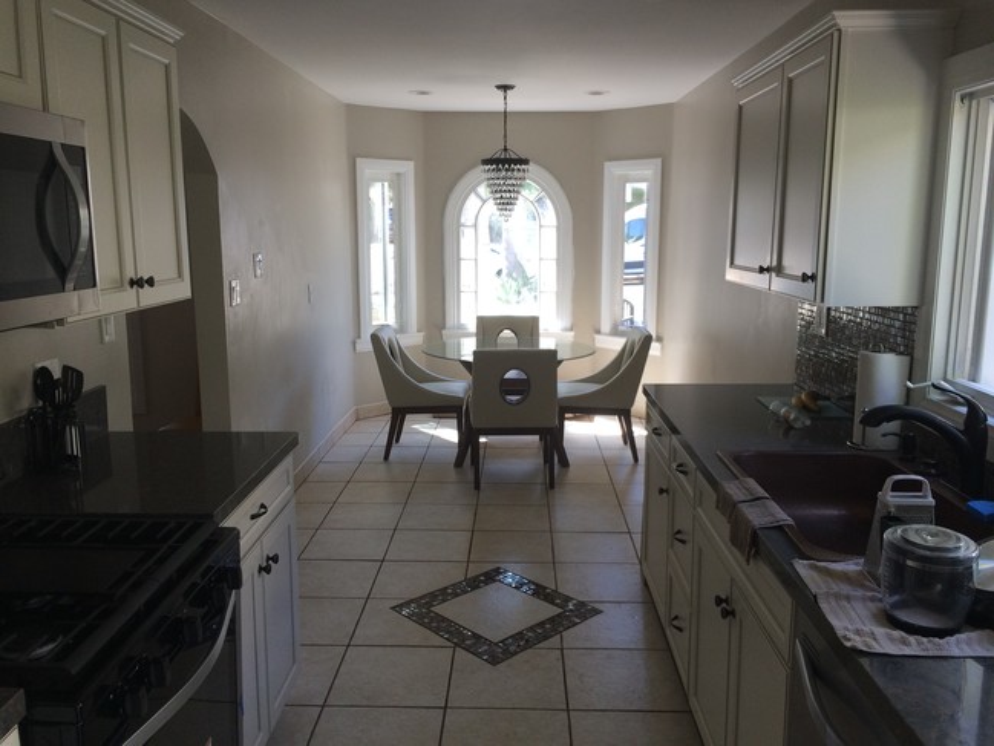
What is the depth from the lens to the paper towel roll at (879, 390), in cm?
244.3
